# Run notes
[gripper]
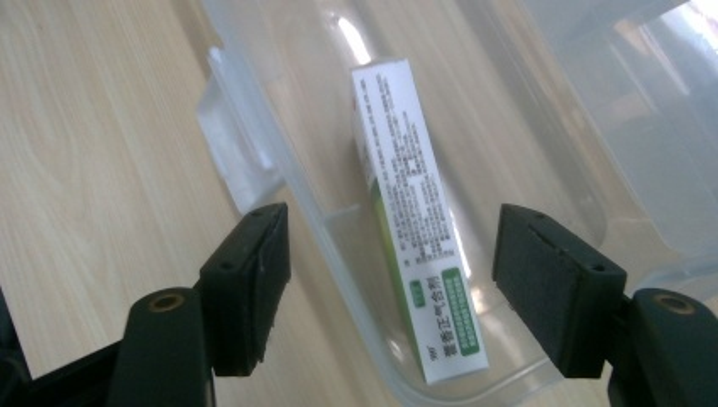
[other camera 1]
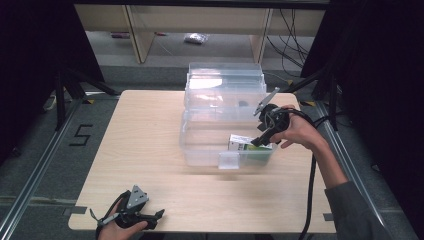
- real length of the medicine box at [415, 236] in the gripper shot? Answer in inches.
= 5.5
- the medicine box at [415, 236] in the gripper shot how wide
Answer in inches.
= 1.2
